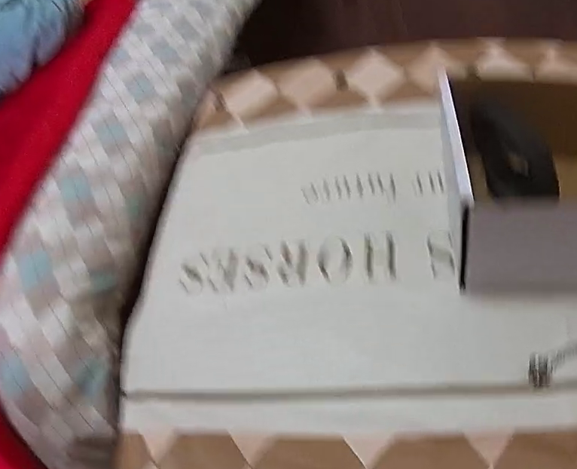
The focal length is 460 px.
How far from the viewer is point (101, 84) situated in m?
0.536

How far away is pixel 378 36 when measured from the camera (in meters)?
1.435

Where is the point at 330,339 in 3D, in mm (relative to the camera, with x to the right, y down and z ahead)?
(23, 58, 250)

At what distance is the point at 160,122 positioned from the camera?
0.497 meters

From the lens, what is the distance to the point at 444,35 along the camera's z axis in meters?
1.361

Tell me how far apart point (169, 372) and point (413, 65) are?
345 millimetres

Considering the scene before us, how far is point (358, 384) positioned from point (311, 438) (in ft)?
0.123

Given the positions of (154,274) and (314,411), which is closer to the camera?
(314,411)

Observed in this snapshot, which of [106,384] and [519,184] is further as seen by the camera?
[106,384]

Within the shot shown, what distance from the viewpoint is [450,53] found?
0.421m

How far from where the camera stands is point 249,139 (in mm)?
397

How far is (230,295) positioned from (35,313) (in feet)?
0.561

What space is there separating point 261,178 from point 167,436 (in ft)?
0.659

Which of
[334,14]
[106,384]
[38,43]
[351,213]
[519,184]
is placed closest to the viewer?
[519,184]

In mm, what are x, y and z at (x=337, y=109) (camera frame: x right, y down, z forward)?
(39, -110, 393)

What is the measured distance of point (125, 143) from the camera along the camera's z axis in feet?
1.513

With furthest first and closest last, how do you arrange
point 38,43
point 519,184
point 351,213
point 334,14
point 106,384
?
point 334,14 → point 38,43 → point 106,384 → point 351,213 → point 519,184

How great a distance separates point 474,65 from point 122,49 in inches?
18.09

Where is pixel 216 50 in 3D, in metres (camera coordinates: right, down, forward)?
(-0.112, -0.280, 0.652)

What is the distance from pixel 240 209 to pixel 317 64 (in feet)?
0.677

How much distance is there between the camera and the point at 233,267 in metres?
0.304

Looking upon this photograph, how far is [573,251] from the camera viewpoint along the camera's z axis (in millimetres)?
205

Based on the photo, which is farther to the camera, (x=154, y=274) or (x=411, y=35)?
(x=411, y=35)
